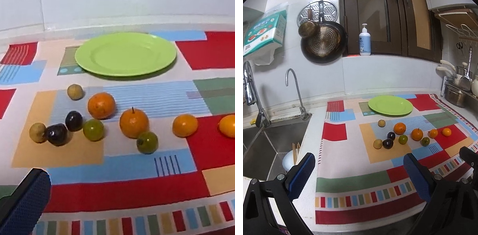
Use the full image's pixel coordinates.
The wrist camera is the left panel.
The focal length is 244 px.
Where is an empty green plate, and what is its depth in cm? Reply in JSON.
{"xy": [126, 60], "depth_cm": 51.7}
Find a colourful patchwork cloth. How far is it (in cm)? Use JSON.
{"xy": [227, 182], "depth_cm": 26.7}
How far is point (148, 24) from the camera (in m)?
0.614
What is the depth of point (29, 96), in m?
0.406
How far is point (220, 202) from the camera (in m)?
0.244
